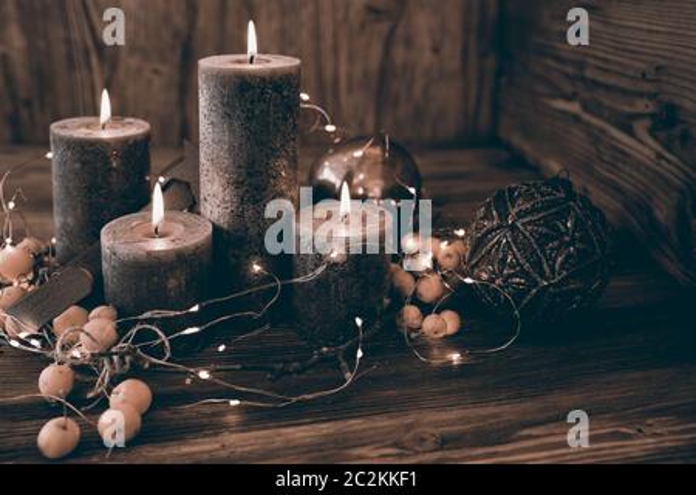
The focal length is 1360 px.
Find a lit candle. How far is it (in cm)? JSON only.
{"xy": [246, 150], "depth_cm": 84.7}
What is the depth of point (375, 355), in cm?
84.9
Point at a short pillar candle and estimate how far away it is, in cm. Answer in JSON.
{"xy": [156, 262], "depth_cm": 81.8}
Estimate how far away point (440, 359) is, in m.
0.844
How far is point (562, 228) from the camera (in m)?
0.840
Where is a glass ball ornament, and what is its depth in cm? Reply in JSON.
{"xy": [367, 170], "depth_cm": 101.9}
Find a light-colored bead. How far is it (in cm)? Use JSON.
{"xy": [119, 424], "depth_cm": 74.3}
